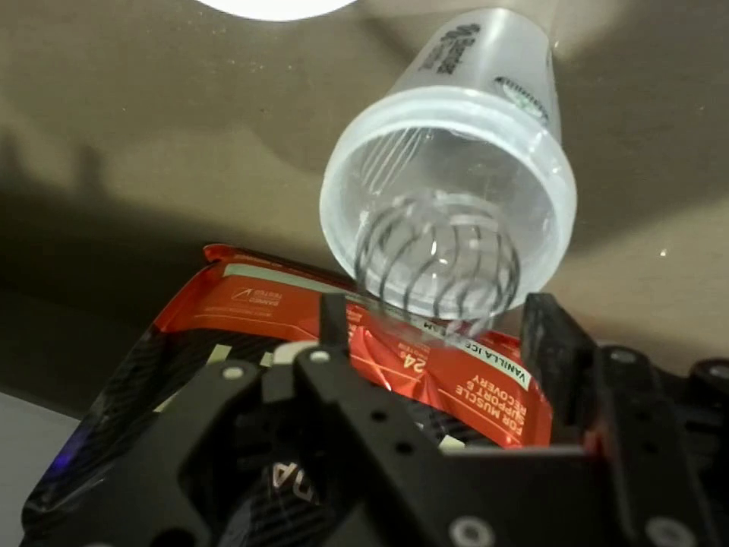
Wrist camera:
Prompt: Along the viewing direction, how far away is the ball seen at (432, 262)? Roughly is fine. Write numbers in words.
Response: Two hundred twenty-eight millimetres.

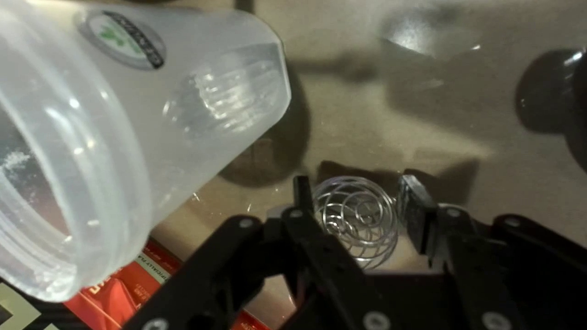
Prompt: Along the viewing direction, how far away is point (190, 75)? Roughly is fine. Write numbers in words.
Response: One hundred fifteen millimetres.

